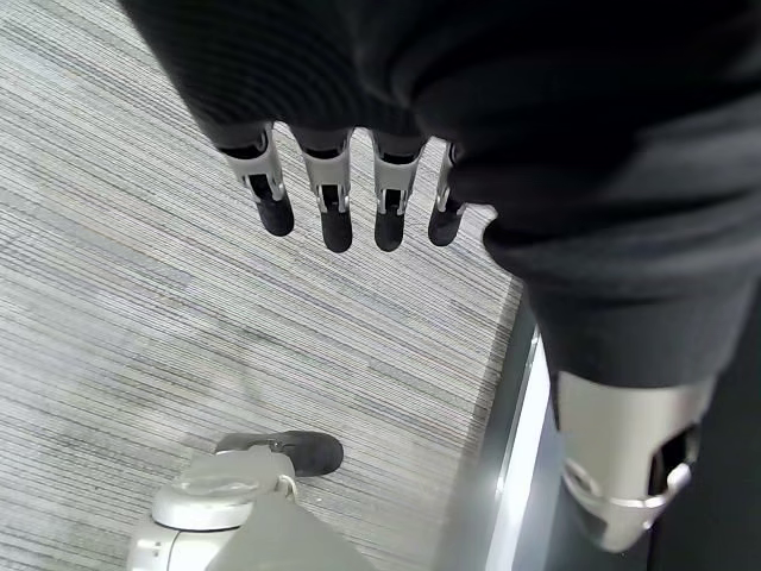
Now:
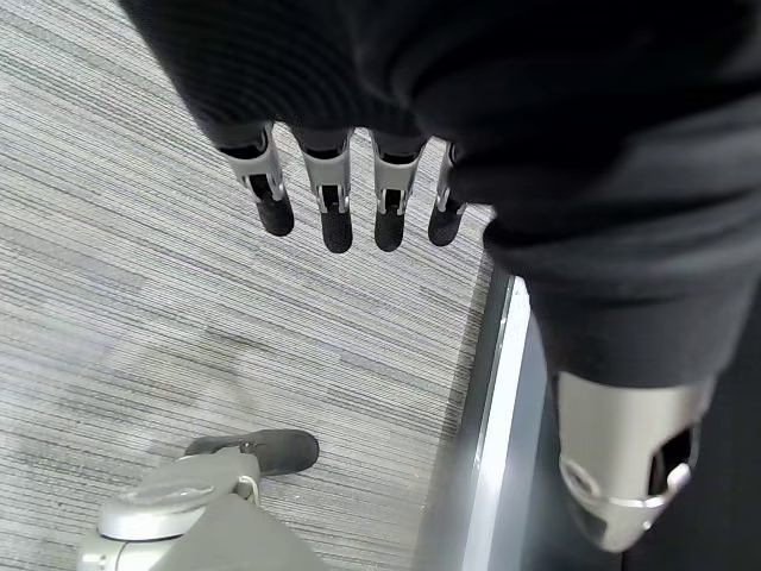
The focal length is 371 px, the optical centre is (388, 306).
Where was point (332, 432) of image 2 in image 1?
[356, 438]
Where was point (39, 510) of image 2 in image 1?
[77, 493]
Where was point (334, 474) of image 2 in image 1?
[356, 480]
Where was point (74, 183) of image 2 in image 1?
[131, 182]
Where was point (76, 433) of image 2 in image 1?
[117, 420]
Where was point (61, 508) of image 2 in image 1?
[97, 492]
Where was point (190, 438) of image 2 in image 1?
[222, 433]
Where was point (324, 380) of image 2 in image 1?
[351, 385]
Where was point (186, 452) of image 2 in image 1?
[218, 447]
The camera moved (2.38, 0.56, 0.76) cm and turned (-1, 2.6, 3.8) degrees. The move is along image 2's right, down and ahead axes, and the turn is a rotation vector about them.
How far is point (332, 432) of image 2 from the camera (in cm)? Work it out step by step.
In image 1: (356, 438)
Lens distortion: small
Without the rotation = (356, 438) rotated by (1, -2.6, -3.8) degrees = (348, 434)
Shift in x = 348 - 332 = 16 px
Pixels from centre = 348 - 388 = -40 px
Depth = (focal length · move right - pixels from centre · move ahead) / shift = (371 · 2.38 - (-40) · 0.76) / 16 = (882.98 - (-30.4)) / 16 = 913.38 / 16 = 57.1 cm
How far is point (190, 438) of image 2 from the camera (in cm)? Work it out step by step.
In image 1: (222, 433)
Lens distortion: small
Without the rotation = (222, 433) rotated by (1, -2.6, -3.8) degrees = (211, 440)
Shift in x = 211 - 190 = 21 px
Pixels from centre = 211 - 388 = -177 px
Depth = (focal length · move right - pixels from centre · move ahead) / shift = (371 · 2.38 - (-177) · 0.76) / 21 = (882.98 - (-134.52)) / 21 = 1017.5 / 21 = 48.5 cm
